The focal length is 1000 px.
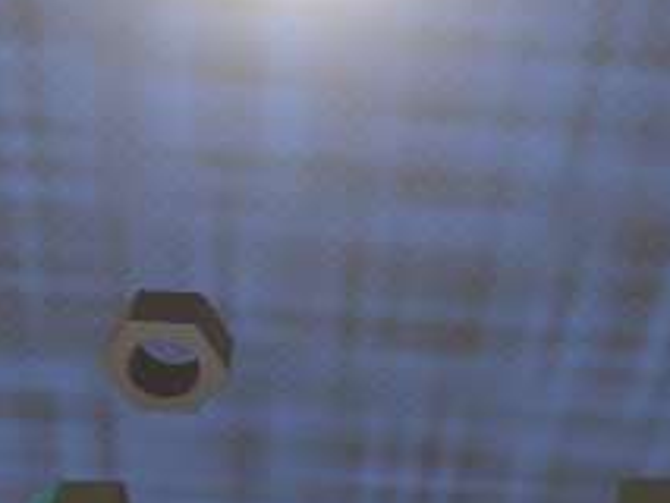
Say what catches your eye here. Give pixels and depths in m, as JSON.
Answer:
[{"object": "nut", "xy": [158, 375], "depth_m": 0.119}]

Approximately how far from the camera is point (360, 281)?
0.378ft

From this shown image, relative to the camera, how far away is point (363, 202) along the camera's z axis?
0.362 ft

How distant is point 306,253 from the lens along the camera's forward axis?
11.4 centimetres

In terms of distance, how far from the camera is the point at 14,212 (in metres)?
0.11
